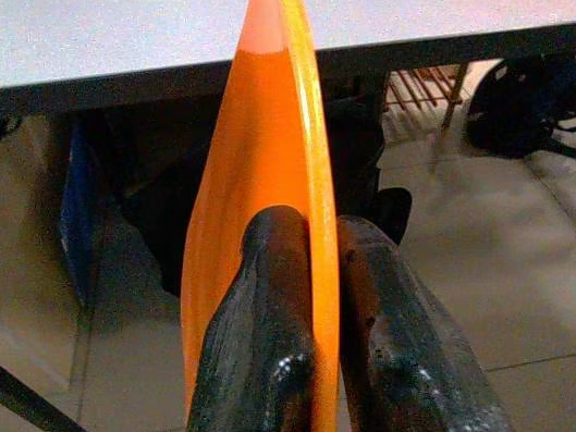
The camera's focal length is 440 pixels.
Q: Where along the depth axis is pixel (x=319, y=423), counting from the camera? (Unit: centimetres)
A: About 6.5 centimetres.
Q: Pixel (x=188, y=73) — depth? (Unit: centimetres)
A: About 20.5 centimetres.
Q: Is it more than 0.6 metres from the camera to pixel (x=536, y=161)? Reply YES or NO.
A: YES.
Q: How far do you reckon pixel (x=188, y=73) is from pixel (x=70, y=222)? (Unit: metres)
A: About 0.650 metres.
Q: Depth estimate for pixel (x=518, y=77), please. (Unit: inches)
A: About 40.4 inches.
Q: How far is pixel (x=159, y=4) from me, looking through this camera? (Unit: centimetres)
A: About 24.7 centimetres.
